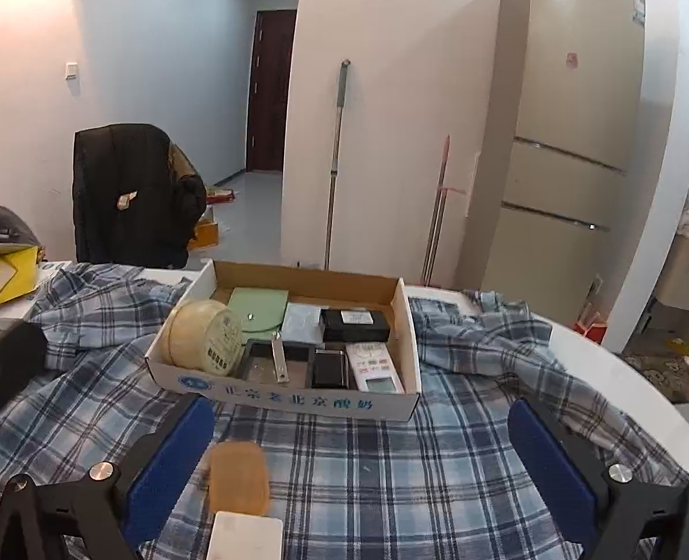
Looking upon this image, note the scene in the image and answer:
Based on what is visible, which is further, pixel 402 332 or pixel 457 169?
pixel 457 169

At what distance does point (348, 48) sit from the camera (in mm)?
1394

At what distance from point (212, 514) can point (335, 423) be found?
0.432 feet

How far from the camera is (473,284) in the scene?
1434mm

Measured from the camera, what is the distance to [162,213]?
1340 mm

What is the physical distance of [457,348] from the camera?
1.169ft

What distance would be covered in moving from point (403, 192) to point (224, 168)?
275.4 cm

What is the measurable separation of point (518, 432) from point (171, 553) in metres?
0.23

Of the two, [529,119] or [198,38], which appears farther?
[198,38]

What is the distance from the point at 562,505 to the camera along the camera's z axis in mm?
59

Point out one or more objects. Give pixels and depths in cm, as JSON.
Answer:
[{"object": "orange case", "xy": [239, 476], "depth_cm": 21.2}, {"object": "rumpled plaid cloth", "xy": [417, 485], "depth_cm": 23.3}, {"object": "cardboard box", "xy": [297, 400], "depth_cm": 27.7}]

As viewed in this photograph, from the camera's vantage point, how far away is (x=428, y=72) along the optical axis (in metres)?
1.40

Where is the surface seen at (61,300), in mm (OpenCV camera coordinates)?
(-383, 23, 363)

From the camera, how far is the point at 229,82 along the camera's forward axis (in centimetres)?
331.2

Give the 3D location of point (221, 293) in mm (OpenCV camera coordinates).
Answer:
(-155, 16, 428)

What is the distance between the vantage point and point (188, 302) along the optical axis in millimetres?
295

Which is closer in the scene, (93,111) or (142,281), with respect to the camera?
(142,281)

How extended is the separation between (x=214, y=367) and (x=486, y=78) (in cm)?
167.6
